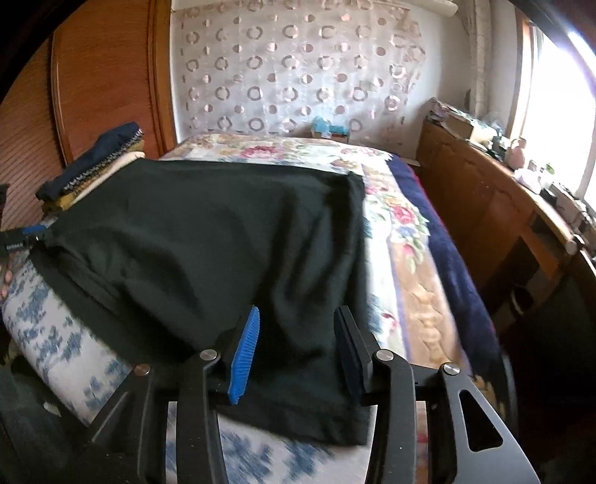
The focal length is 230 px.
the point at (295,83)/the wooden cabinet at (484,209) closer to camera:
wooden cabinet at (484,209)
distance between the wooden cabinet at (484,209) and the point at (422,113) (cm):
115
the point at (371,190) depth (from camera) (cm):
92
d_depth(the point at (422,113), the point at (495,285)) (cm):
70
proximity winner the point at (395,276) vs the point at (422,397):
point at (422,397)
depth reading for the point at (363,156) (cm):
123
